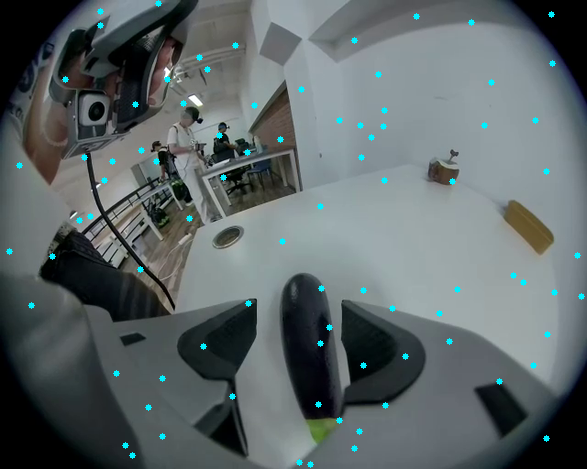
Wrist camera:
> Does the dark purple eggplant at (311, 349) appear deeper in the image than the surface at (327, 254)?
no
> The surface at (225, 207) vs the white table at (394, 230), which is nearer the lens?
the white table at (394, 230)
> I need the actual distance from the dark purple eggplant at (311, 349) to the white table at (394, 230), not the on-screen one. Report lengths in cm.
22 cm
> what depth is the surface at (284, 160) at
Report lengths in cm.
228 cm
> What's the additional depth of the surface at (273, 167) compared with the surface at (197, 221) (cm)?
102 cm
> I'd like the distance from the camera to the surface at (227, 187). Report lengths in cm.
296 cm
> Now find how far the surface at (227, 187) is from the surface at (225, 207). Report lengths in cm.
93 cm
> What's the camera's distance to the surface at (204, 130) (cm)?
397 cm
